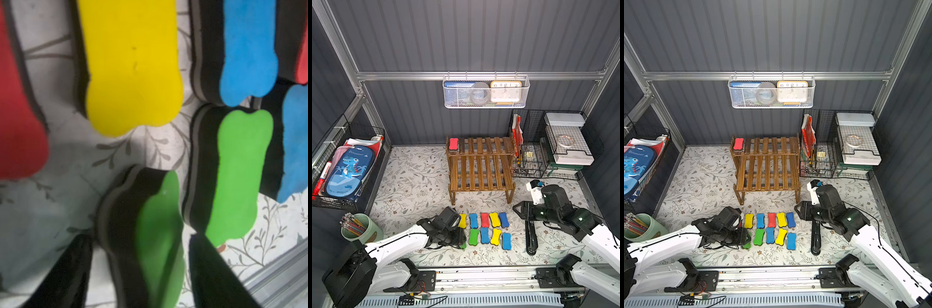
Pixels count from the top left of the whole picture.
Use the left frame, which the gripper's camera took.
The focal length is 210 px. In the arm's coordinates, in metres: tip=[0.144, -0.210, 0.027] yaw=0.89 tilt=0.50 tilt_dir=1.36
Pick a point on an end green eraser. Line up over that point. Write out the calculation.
End green eraser: at (159, 213)
Where the gripper would land: (137, 244)
Offset right in the image ≈ 0.005 m
Offset up in the image ≈ 0.019 m
Image right, in the arm's axes = (cos(yaw), sin(yaw)) = (cos(0.89), sin(0.89)) = (0.629, 0.777)
Image up, in the arm's axes = (-sin(yaw), cos(yaw)) = (-0.777, 0.629)
Move = offset right * image right + offset up * image up = 0.005 * (0.629, 0.777) + 0.019 * (-0.777, 0.629) = (-0.012, 0.016) m
Goal = tip + move = (0.144, -0.210) + (-0.012, 0.016) = (0.132, -0.194) m
Length of the move = sqrt((-0.012)^2 + 0.016^2) = 0.02000 m
Already lined up (within 0.02 m)? 0.02000 >= 0.02, so no
